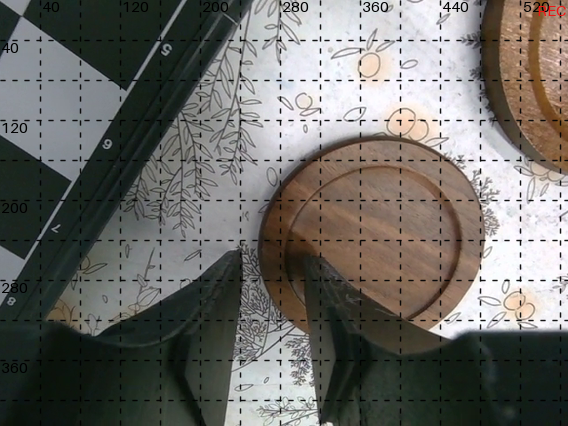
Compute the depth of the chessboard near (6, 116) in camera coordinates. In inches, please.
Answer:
It's about 4.7 inches away.
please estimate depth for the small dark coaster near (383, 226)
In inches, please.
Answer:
Roughly 5.9 inches from the viewpoint.
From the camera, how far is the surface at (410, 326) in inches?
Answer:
Depth: 3.1 inches.
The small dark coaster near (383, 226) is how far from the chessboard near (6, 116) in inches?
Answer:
~5.4 inches
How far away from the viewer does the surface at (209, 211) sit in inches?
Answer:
It's about 6.0 inches away.
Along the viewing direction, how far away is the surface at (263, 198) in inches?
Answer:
5.9 inches from the camera.
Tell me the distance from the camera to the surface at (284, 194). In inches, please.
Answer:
Its depth is about 5.7 inches.
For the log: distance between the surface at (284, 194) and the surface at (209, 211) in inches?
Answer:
Roughly 1.2 inches.
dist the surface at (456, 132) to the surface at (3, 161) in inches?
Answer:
About 6.3 inches.
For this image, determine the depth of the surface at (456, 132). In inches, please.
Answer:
5.7 inches or so.
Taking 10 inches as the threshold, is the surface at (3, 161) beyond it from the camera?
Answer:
No
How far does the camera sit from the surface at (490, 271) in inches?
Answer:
Estimated at 6.4 inches.
